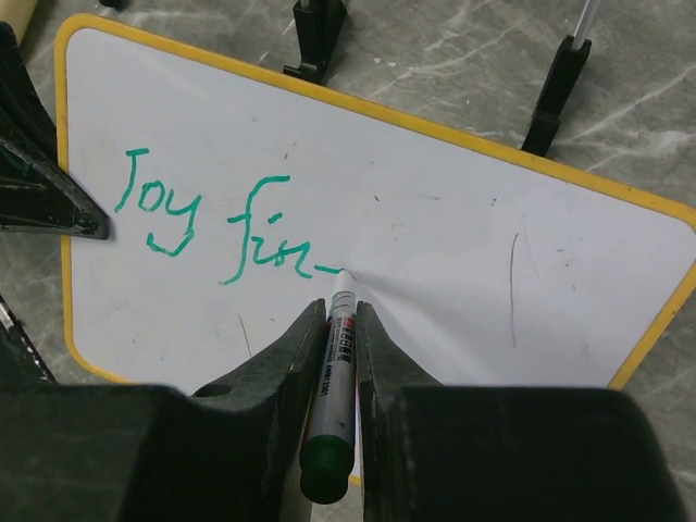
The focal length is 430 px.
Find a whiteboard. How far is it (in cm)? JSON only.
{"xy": [513, 266], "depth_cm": 18.5}
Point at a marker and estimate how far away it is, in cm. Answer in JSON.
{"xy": [327, 454], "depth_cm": 8.0}
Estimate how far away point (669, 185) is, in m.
0.230
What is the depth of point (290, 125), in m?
0.186
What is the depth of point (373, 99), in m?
0.281
